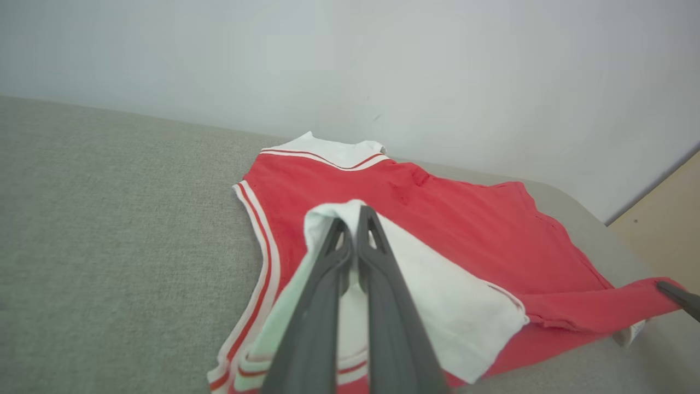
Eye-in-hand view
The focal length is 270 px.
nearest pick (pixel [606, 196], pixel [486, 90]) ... pixel [486, 90]
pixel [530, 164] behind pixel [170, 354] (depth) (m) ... 0.61
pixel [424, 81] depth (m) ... 0.51
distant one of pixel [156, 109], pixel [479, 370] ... pixel [156, 109]
